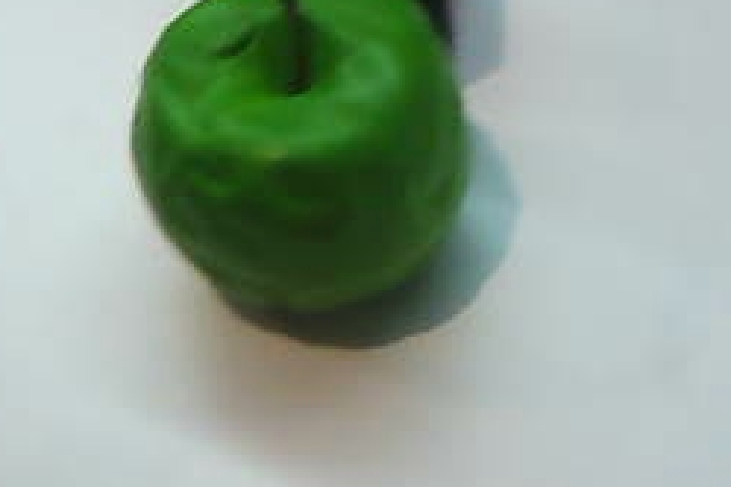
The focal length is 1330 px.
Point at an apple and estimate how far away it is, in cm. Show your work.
Position in the image: (303, 142)
Edges: (143, 191), (455, 87)
Size in the image = sqrt((455 - 143)^2 + (191 - 87)^2) = 329 px
True size: about 7.4 cm
Depth = focal length * true size / size in the image = 1330 * 7.4 / 329 = 29.9 cm
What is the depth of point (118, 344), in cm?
33.6
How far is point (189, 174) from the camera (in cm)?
28.9
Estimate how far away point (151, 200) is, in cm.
30.5
